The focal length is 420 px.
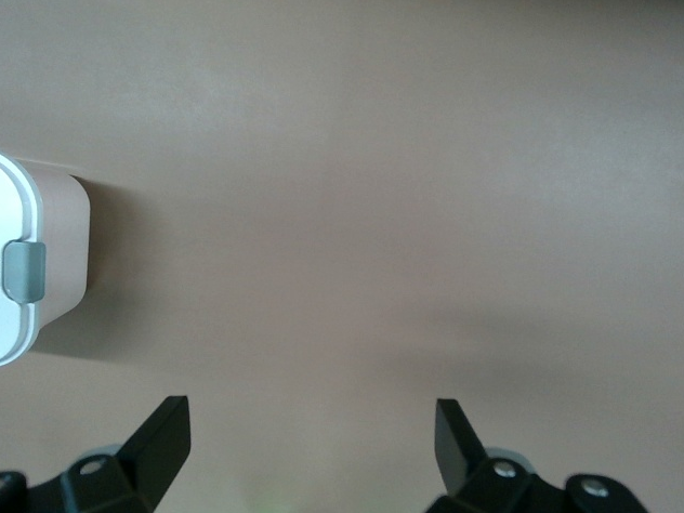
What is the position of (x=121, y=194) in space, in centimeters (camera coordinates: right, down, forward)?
(-30.2, -8.5, 57.3)

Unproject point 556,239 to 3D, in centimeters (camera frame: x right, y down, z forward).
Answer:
(29.8, -2.3, 57.6)

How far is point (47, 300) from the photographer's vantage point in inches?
18.69

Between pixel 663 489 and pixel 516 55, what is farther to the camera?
pixel 663 489

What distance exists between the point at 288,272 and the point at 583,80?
1.539 feet

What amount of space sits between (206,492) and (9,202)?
493mm

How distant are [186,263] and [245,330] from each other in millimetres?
125

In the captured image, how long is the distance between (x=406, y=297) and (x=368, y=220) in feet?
0.397

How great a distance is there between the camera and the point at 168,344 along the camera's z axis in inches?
23.90

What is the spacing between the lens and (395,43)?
0.538 meters

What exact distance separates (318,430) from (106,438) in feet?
1.060

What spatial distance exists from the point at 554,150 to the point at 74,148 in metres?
0.648

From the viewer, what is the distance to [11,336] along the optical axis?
44.3cm

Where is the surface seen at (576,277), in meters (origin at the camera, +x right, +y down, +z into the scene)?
(0.330, 0.030, 0.584)

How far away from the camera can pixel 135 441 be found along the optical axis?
0.118m

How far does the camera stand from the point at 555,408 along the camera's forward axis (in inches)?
24.22

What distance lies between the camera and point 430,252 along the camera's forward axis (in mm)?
581

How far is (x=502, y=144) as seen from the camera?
1.827ft

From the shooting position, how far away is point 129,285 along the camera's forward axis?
593 millimetres

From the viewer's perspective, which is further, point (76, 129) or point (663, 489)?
point (663, 489)

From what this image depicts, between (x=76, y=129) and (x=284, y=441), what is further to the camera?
(x=284, y=441)
